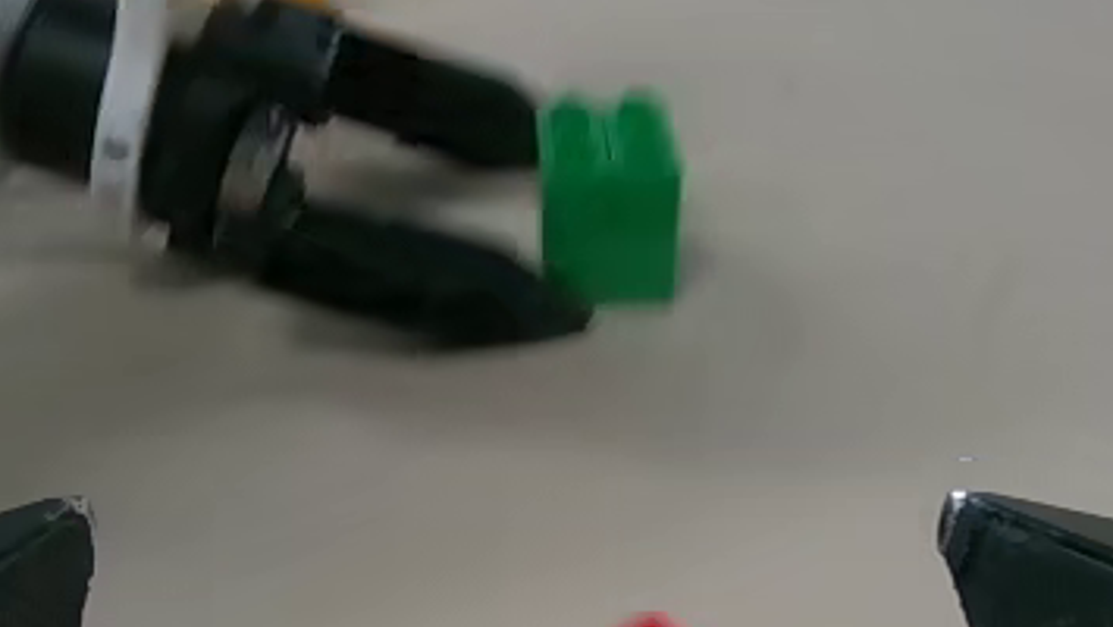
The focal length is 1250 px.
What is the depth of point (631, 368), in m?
0.27
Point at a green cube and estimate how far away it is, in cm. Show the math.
Location: (609, 161)
Edge pixels: (609, 114), (615, 303)
Apparent span = sqrt((615 - 609)^2 + (303 - 114)^2) = 189 px
Real span: about 4.1 cm
Distance = focal length * real span / apparent span = 1250 * 4.1 / 189 = 27.1 cm
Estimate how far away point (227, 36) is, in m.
0.27
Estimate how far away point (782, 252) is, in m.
0.29
